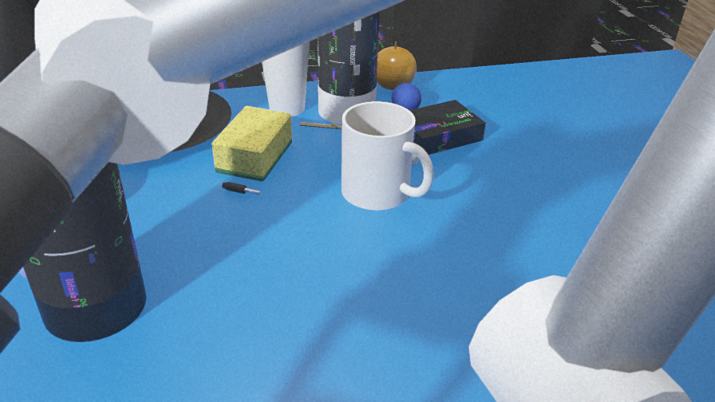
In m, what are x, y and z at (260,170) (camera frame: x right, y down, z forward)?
(-0.108, -0.034, 0.753)

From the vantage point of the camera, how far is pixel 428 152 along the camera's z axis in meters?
0.814

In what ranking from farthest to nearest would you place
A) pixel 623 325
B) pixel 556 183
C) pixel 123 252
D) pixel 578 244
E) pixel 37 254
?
pixel 556 183
pixel 578 244
pixel 123 252
pixel 37 254
pixel 623 325

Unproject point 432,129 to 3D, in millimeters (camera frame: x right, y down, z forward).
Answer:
(90, -86, 813)

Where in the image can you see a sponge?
(252,143)

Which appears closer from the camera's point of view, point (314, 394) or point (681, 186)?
point (681, 186)

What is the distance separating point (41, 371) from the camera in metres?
0.540

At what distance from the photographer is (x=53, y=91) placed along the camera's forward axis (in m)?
0.279

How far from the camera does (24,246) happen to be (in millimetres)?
268

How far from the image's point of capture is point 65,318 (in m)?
0.550

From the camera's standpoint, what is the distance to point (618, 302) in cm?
28.1

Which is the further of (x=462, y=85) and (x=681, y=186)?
(x=462, y=85)

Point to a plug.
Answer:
(238, 188)

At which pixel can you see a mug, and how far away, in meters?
(381, 156), 0.685 meters

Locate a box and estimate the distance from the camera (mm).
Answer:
[446, 127], 819 mm

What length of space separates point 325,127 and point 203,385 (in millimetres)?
415

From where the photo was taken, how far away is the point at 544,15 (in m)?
1.716

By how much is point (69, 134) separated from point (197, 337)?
12.91 inches

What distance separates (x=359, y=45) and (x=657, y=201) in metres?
0.589

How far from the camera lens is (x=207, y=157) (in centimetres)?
80.2
